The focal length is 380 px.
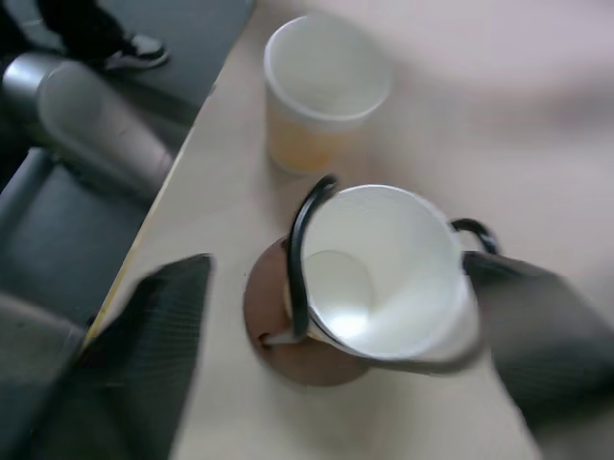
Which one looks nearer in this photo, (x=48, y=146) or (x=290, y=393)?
(x=290, y=393)

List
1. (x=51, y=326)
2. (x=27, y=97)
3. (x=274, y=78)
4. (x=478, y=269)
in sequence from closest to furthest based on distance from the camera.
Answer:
(x=478, y=269) → (x=274, y=78) → (x=27, y=97) → (x=51, y=326)

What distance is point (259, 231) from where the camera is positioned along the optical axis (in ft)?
0.88

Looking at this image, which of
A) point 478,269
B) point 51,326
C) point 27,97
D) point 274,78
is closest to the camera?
point 478,269

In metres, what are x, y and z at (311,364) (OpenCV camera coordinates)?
(0.005, 0.085, 0.244)

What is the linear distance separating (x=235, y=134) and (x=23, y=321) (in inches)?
12.88

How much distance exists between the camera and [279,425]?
231mm

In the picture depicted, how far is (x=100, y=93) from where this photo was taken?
1.208 feet

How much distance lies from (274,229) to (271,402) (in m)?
0.11

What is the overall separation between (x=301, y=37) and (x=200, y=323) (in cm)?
19.8

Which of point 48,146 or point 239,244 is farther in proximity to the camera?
point 48,146

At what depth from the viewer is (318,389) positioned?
0.24 meters

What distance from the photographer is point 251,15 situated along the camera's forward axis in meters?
0.33

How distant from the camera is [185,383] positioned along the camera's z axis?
8.0 centimetres

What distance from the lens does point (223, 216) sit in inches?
10.47

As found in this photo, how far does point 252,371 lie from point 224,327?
0.106ft

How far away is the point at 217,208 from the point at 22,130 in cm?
22.8

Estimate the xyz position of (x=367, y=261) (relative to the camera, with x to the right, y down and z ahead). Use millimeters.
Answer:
(42, 19, 250)

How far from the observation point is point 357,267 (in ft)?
0.86

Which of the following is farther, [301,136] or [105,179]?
[105,179]

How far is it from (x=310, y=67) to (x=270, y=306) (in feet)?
0.51

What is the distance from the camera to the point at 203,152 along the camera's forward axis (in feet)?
0.91

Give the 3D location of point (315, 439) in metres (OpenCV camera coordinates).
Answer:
(0.007, 0.128, 0.233)
